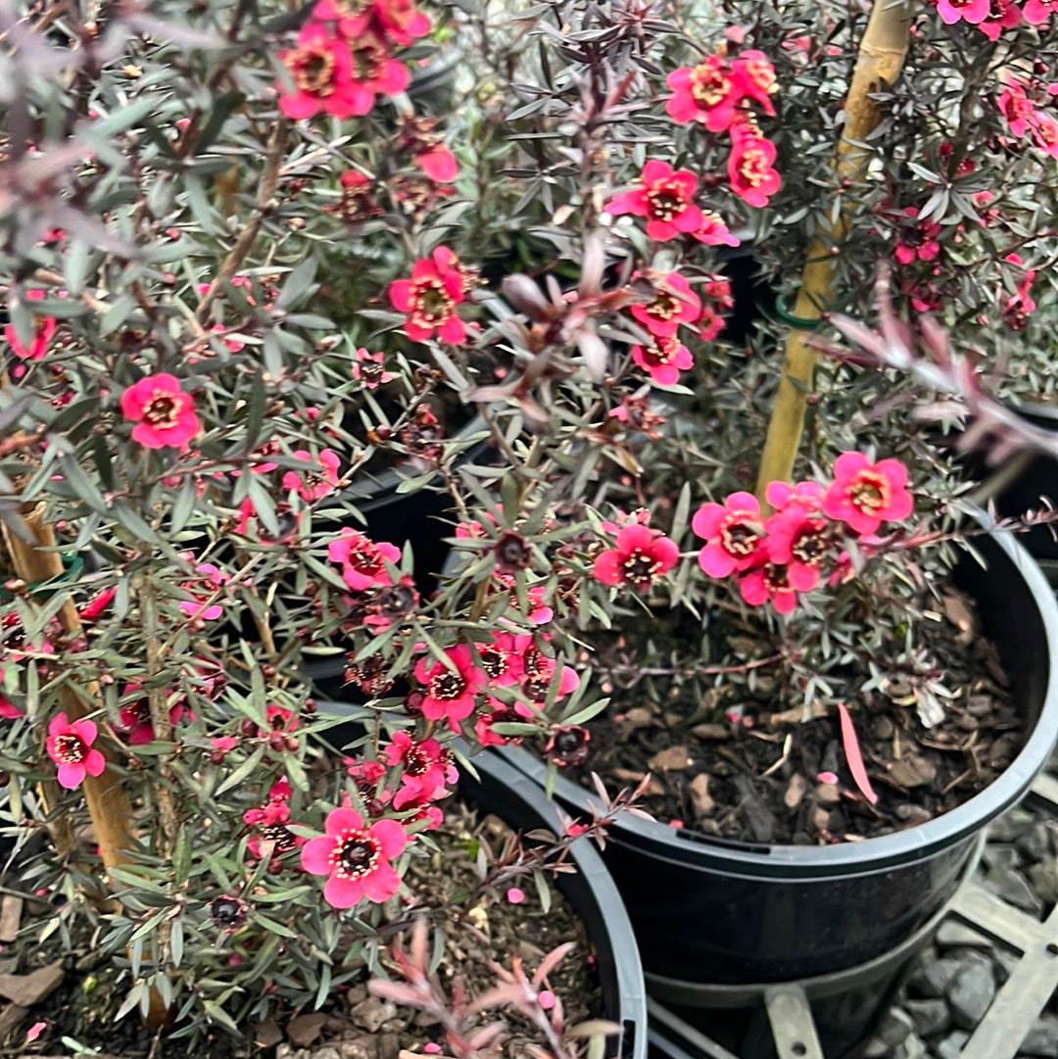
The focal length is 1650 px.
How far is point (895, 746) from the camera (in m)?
0.51
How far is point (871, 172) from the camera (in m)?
0.44
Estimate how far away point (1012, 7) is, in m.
0.38
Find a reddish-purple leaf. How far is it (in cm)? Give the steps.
Position in the image: (854, 755)
Endpoints: (839, 702), (872, 804)
Apparent size = √((872 - 839)² + (804 - 702)²) = 107 px
Actual size ≈ 2.6 cm
Distance from the camera = focal length × actual size / apparent size = 1650 × 2.6 / 107 = 40.1 cm
